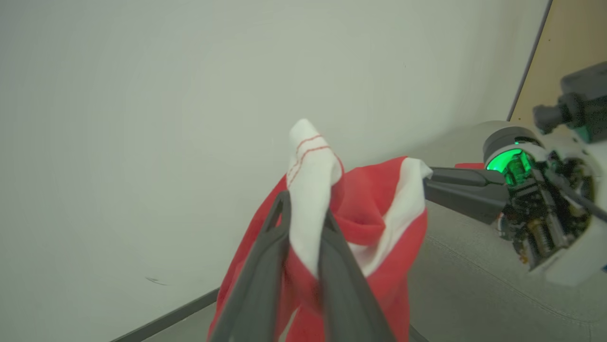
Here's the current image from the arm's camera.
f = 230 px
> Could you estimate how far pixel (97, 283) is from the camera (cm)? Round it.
45 centimeters.
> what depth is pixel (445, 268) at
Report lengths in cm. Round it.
41 centimeters.
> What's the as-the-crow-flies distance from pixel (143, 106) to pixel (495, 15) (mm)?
1310 millimeters.
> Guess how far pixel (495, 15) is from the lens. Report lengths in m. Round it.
0.92 meters.
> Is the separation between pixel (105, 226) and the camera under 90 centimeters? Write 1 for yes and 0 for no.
1
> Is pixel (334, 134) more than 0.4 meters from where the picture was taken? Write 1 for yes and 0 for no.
1
